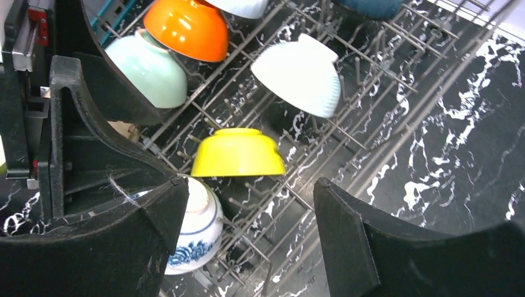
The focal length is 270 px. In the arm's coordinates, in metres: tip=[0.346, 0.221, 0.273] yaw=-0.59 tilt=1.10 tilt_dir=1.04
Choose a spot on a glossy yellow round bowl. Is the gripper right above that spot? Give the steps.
Glossy yellow round bowl: at (238, 153)
Going straight down, the gripper lands at: (275, 201)
Offset right in the image ≈ -0.030 m
Offset up in the image ≈ 0.045 m
Image right, in the arm's axes = (cos(yaw), sin(yaw)) = (cos(-0.59), sin(-0.59)) = (0.831, -0.556)
Image up, in the arm's axes = (-sin(yaw), cos(yaw)) = (0.556, 0.831)
Move = offset right × image right + offset up × image up = -0.030 × (0.831, -0.556) + 0.045 × (0.556, 0.831) = (0.000, 0.054) m
New position = tip + move = (0.346, 0.221) + (0.000, 0.054) = (0.346, 0.275) m
Distance to move = √(0.000² + 0.054²) = 0.054 m
Lined up (within 0.02 m)? 0.054 ≥ 0.02, so no
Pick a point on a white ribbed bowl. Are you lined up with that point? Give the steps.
White ribbed bowl: at (294, 68)
Going straight down, the gripper lands at: (275, 201)
Offset right in the image ≈ 0.031 m
Offset up in the image ≈ 0.128 m
Image right, in the arm's axes = (cos(yaw), sin(yaw)) = (cos(-0.59), sin(-0.59)) = (0.831, -0.556)
Image up, in the arm's axes = (-sin(yaw), cos(yaw)) = (0.556, 0.831)
Move = offset right × image right + offset up × image up = 0.031 × (0.831, -0.556) + 0.128 × (0.556, 0.831) = (0.097, 0.089) m
New position = tip + move = (0.346, 0.221) + (0.097, 0.089) = (0.443, 0.310) m
Distance to move = √(0.097² + 0.089²) = 0.132 m
Lined up (within 0.02 m)? 0.132 ≥ 0.02, so no
